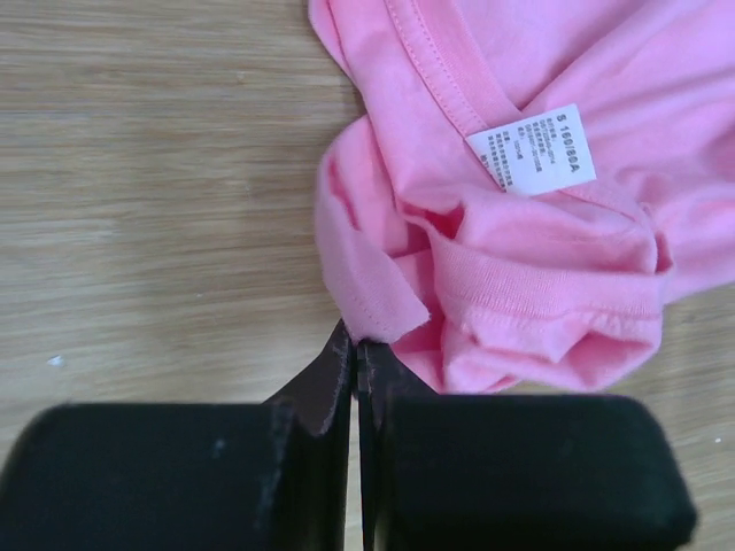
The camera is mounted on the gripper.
With the pink fabric seen at (x=490, y=287) as the fixed target, is the white label moved down or up in the image?
1: up 2: down
Answer: 2
Camera stays still; the pink fabric seen at (x=490, y=287) moves. Right or left to be horizontally centred?
1: left 2: right
Answer: 1
If the gripper fingers can only open to 1.8 centimetres, is the white label too wide to fit between them?
1: Yes 2: No
Answer: 1
State which way the white label must move sideways for it to be horizontally centred in the photo.
1: left 2: right
Answer: 1
